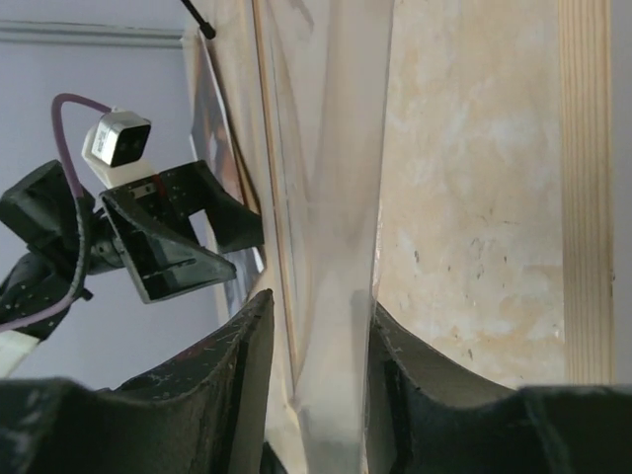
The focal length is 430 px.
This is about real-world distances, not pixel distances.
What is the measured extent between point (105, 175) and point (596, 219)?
0.367 meters

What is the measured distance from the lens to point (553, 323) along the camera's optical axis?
15.5 centimetres

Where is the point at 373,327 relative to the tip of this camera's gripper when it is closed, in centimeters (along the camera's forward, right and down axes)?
(-4.1, 1.5, 0.1)

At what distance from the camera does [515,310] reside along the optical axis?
0.170 meters

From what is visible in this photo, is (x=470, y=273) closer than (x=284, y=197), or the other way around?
(x=470, y=273)

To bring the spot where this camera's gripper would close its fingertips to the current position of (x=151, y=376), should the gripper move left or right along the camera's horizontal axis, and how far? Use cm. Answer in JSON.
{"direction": "left", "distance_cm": 2.9}

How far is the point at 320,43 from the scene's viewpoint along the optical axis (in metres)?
0.304

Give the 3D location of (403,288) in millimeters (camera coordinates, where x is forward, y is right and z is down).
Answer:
(244, 50, 30)

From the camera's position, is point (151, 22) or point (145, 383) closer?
point (145, 383)

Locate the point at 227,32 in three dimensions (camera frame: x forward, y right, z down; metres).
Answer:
(0.533, -0.110, -0.255)

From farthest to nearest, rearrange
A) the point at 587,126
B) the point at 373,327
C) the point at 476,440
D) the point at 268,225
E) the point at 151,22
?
the point at 151,22 → the point at 268,225 → the point at 587,126 → the point at 373,327 → the point at 476,440

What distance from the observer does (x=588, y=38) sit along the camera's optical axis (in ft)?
0.428

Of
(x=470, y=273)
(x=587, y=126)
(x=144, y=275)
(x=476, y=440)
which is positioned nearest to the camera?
(x=476, y=440)

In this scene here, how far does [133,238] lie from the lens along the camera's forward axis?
35.2 centimetres

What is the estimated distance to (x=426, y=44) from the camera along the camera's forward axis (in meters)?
0.199

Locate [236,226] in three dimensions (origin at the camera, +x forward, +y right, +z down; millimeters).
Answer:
(441, -81, -10)

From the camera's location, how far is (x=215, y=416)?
6.1 cm

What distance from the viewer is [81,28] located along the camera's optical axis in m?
0.826

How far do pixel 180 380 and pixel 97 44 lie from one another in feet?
3.198

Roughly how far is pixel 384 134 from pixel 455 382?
188 mm

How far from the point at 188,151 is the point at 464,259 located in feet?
2.751

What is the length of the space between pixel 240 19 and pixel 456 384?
19.65 inches

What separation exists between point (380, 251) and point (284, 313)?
220 millimetres

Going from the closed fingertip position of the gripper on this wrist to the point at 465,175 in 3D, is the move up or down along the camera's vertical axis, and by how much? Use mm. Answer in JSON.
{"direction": "up", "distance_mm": 49}

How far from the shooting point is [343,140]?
28.6 cm

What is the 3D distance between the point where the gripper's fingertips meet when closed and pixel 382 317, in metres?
0.040
